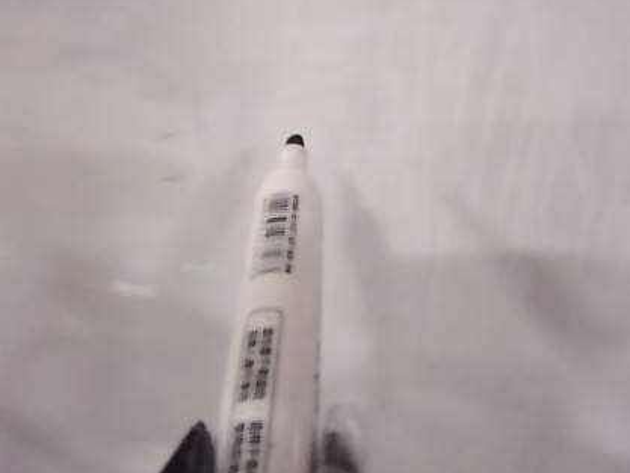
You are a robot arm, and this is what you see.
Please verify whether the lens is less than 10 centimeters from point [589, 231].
no
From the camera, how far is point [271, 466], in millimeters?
Roughly 90 millimeters from the viewpoint.
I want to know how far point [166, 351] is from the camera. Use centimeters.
28.4 centimeters from the camera.
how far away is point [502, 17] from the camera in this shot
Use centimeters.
That's 18.4 centimeters.
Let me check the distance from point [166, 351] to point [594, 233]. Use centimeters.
Best guess: 17.1 centimeters.
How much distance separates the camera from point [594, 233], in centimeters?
Close to 19.7 centimeters.
